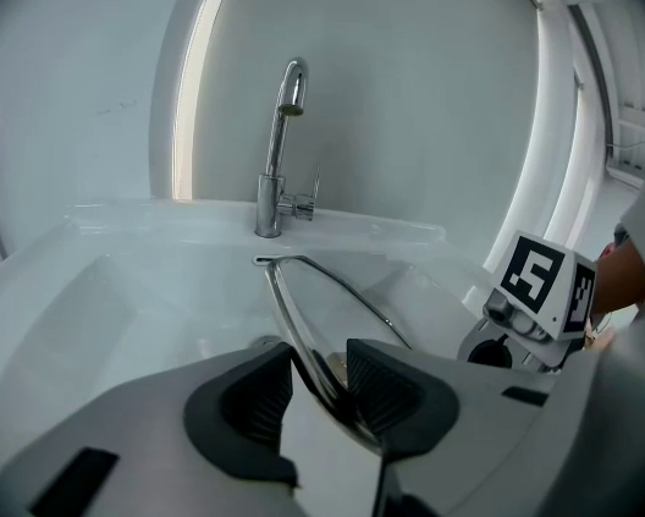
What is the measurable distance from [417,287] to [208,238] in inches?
15.90

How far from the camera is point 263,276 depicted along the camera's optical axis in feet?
1.008

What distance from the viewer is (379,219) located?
0.442 m

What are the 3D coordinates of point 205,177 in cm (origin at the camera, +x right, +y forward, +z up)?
(-30.8, 41.2, 21.3)

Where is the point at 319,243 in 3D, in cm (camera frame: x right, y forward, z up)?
(-0.6, 33.9, 2.7)

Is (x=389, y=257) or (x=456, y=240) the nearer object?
(x=389, y=257)

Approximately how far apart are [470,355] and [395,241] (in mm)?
336

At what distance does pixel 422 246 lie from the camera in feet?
1.550

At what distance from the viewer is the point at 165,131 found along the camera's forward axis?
27.2cm

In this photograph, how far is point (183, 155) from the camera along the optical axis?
1.189 feet

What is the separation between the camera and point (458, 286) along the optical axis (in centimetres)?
31.7

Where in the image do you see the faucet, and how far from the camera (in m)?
(270, 204), 0.296 m

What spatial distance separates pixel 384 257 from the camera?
1.200 feet

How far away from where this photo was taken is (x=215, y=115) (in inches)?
13.61

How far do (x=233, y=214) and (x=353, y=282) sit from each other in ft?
0.907

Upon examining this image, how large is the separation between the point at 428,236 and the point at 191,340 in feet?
2.013

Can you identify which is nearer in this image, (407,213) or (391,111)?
(391,111)

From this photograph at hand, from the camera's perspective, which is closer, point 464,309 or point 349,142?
point 464,309
